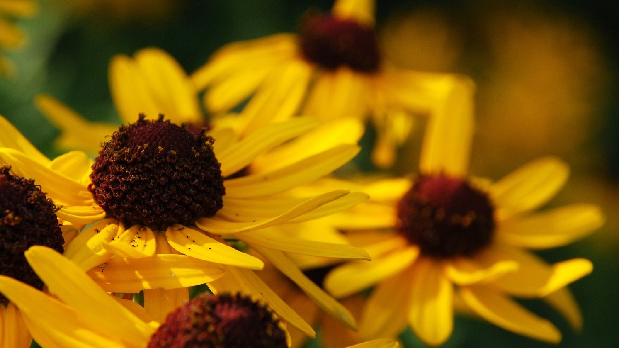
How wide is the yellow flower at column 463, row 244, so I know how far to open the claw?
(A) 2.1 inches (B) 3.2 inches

A

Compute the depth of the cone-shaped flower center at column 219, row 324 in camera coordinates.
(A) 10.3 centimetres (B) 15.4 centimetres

B

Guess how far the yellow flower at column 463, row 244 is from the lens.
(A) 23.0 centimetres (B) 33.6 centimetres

A

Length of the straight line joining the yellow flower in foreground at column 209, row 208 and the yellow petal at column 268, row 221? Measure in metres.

0.017 metres.

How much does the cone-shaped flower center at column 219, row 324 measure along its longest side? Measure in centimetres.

1.5 centimetres.

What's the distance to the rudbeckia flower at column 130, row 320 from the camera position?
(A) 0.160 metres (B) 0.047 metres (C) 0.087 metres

A

